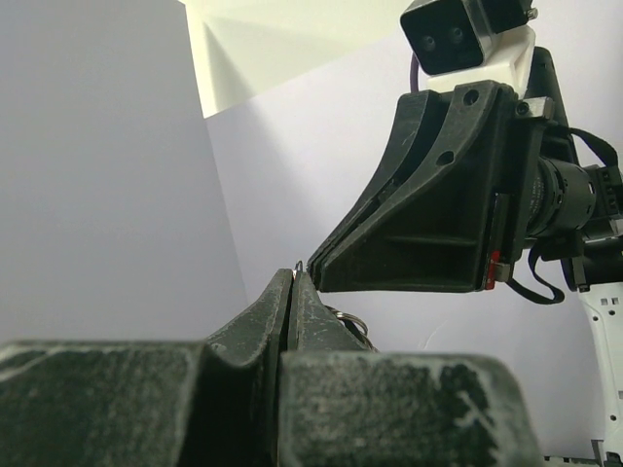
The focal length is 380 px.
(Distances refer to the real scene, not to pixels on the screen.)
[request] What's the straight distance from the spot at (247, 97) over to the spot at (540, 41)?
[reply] About 0.713 meters
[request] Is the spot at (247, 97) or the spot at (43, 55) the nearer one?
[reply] The spot at (43, 55)
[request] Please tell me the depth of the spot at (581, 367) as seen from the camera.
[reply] About 0.654 meters
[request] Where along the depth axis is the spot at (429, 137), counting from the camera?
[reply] About 0.192 meters
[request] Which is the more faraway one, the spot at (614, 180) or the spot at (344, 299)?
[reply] The spot at (344, 299)
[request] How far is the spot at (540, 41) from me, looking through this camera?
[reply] About 0.710 meters
